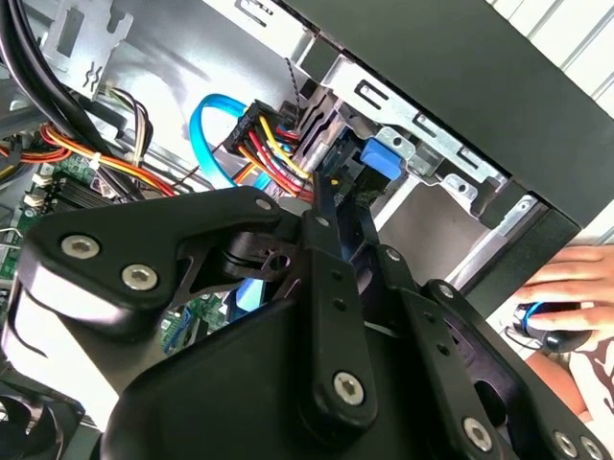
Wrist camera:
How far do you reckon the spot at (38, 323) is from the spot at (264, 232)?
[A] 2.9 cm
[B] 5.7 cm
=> B
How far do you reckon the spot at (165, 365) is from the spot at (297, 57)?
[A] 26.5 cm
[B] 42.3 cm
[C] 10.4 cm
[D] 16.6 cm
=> C
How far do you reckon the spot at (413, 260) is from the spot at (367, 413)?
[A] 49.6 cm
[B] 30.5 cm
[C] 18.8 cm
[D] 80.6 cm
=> C
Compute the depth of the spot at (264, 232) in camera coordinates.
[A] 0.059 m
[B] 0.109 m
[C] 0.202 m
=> B
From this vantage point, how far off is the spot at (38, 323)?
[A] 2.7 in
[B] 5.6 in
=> A
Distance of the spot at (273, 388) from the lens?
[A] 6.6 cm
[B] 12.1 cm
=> A
